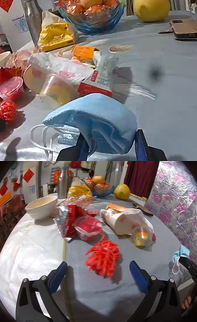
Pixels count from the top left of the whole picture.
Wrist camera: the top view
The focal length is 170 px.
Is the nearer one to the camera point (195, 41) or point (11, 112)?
point (11, 112)

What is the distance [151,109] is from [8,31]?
2900 millimetres

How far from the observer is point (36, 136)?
21.5cm

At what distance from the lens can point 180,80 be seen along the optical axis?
0.783 feet

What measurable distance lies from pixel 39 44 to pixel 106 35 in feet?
0.737

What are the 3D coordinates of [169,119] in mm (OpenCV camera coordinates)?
(81, 43, 182)

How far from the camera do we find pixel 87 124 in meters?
0.114

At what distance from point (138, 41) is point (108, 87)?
0.768 ft

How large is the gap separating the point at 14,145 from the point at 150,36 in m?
0.406

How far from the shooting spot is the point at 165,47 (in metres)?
0.353

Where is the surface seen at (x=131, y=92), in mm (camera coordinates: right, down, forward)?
(48, 17, 246)

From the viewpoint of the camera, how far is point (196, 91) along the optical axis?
207 millimetres

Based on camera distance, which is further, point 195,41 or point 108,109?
point 195,41

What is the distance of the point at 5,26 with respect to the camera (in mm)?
2459

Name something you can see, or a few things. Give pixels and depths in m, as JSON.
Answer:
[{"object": "crumpled blue face mask", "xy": [94, 116], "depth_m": 0.112}]

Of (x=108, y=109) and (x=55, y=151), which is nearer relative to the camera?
(x=108, y=109)

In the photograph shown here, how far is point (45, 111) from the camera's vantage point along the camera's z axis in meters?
0.261

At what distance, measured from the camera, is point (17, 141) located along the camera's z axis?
21.4 centimetres
